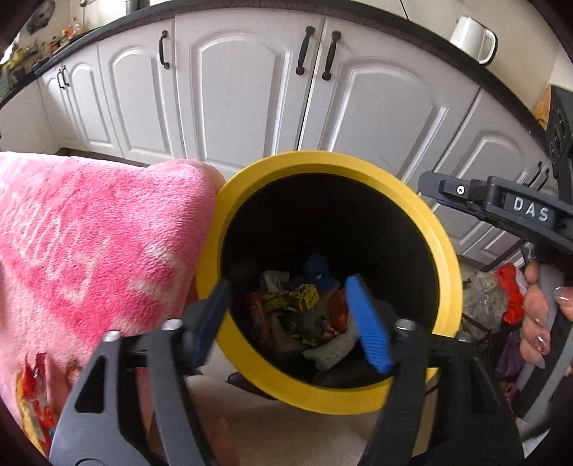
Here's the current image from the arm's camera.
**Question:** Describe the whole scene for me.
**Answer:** A round container with a thick yellow rim and a dark inside holds a jumble of crumpled, mixed-colour items at the bottom, with the blurred dark fingers of a gripper in front of it. A fluffy pink cloth is on the left, and a hand holds a grey and black tool-like device on the right. White panelled cupboards with dark handles and a dark countertop run along the back.

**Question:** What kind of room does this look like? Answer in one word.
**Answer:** Kitchen

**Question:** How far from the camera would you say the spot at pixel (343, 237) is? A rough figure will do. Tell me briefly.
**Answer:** 34 cm or so.

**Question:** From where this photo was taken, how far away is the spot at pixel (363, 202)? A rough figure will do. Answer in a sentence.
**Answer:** The depth is 28 cm.

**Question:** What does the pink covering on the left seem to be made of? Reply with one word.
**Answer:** Fabric

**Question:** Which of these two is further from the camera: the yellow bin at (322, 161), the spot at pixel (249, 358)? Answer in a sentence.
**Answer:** That would be the yellow bin at (322, 161).

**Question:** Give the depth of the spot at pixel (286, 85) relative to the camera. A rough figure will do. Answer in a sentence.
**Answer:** That's 45 cm.

